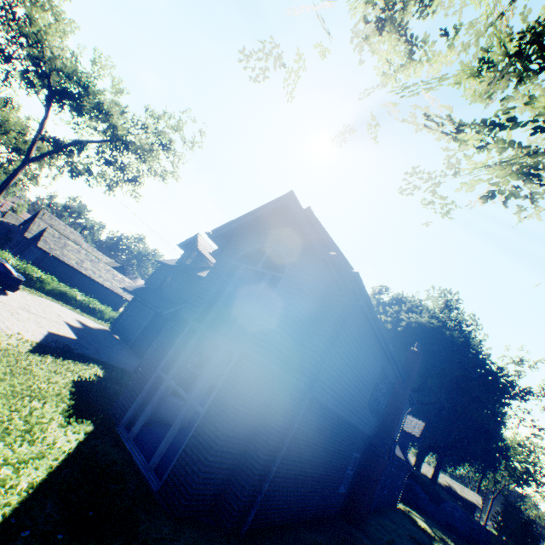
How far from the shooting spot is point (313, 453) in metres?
8.70

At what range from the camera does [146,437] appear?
8281mm

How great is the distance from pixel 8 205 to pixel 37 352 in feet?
281

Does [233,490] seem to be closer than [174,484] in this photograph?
No

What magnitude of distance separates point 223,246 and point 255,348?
489 cm

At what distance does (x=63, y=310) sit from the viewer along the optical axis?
61.7ft

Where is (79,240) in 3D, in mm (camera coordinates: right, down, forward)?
(-29330, -4856, 41438)

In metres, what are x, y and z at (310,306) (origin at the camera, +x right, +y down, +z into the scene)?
(1.09, 0.97, 7.84)

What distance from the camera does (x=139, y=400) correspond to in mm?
8039

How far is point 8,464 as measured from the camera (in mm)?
5145

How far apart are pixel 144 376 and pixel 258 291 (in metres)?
4.44

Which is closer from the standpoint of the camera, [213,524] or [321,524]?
[213,524]

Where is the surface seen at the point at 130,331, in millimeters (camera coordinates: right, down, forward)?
(-10975, 4581, 21094)

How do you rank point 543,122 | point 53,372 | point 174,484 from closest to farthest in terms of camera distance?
point 543,122 < point 174,484 < point 53,372

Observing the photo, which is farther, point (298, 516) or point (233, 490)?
point (298, 516)

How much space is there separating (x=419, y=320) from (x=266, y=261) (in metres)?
41.8

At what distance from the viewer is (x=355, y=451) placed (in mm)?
11898

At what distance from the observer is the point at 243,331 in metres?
12.5

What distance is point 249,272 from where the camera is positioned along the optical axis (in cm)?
1204

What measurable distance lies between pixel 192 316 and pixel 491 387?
4454 cm

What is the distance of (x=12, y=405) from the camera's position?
6.83 metres

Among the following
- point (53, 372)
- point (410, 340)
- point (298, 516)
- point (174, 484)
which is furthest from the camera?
point (410, 340)

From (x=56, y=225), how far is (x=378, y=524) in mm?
48374
